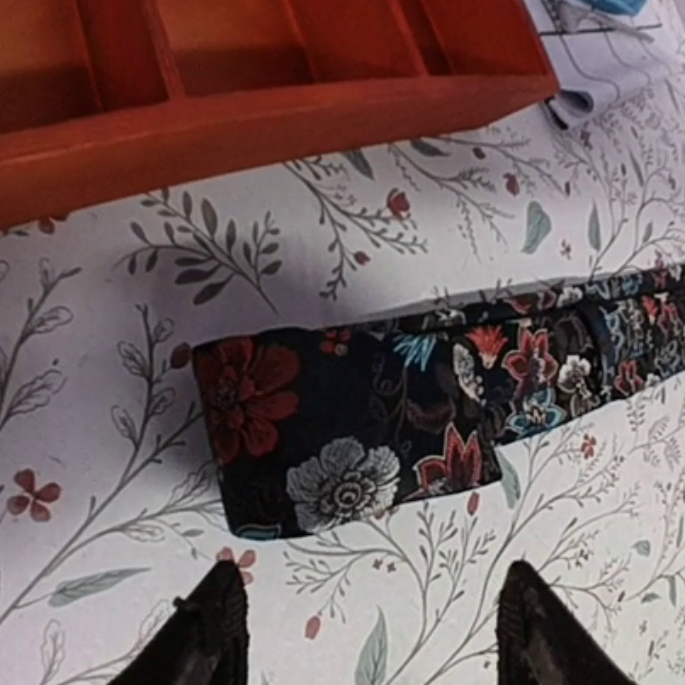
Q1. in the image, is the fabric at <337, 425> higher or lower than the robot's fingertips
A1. higher

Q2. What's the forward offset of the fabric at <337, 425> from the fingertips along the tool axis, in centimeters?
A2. 4.0

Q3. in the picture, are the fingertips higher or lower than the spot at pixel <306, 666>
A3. higher

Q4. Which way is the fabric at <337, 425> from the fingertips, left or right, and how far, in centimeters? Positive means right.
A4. -0.8

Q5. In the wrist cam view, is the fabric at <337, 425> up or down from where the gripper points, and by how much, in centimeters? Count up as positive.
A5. +0.6

